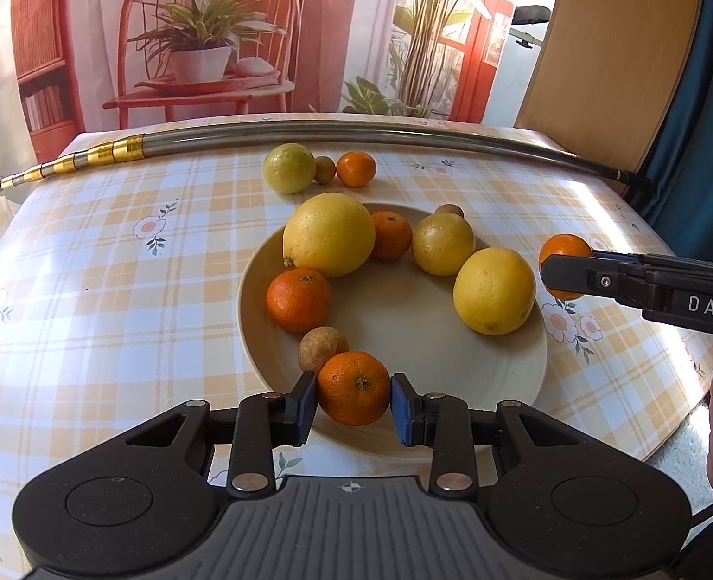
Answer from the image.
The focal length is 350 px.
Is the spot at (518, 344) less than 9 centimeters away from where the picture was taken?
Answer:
No.
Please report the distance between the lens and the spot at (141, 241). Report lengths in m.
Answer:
0.24 meters.
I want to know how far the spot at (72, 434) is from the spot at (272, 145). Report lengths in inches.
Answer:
14 inches.
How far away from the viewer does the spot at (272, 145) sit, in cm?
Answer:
37 centimeters.
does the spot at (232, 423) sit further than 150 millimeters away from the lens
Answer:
No.
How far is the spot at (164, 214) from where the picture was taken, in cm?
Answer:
27 centimeters.
